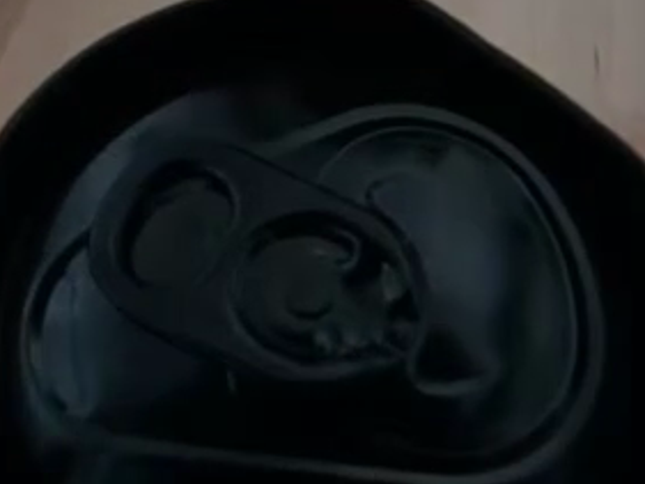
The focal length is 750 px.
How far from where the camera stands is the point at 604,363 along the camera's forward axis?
78 mm

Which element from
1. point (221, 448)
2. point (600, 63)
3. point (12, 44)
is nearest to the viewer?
point (221, 448)

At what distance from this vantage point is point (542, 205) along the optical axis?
77 millimetres

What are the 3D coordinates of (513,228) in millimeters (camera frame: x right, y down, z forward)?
(19, -1, 77)

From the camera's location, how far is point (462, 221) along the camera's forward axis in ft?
0.254

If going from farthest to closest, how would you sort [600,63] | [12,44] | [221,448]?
[600,63] > [12,44] > [221,448]

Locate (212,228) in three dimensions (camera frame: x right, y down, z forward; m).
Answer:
(-0.011, -0.001, 0.074)

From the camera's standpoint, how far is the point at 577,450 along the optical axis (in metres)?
0.077

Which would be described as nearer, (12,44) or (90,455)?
(90,455)

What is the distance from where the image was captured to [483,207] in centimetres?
7.8

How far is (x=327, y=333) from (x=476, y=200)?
0.81 inches

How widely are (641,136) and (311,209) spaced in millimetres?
229

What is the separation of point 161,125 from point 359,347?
32 millimetres

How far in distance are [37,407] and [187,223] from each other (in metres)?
0.023

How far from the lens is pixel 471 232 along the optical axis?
7.7 cm

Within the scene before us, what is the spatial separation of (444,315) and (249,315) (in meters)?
0.020

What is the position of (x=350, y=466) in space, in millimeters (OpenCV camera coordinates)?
(2, 21, 72)

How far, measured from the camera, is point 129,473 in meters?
0.071

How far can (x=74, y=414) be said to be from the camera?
72 mm

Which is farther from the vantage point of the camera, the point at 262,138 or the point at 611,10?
the point at 611,10

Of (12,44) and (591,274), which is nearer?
(591,274)

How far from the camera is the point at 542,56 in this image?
0.278 metres
